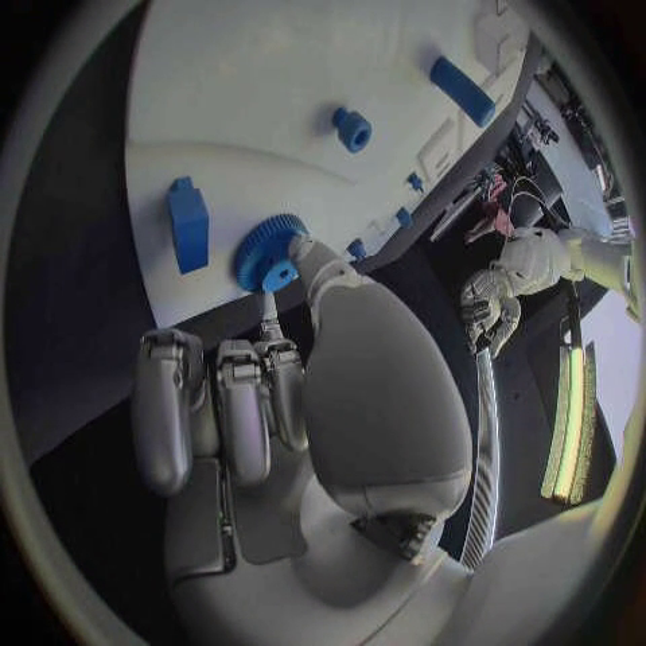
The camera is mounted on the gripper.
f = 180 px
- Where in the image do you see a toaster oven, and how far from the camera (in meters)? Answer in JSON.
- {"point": null, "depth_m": null}
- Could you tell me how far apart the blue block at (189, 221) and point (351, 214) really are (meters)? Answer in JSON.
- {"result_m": 0.161}
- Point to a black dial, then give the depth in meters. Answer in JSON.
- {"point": null, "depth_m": null}
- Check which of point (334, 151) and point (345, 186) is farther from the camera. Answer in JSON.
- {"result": "point (345, 186)"}
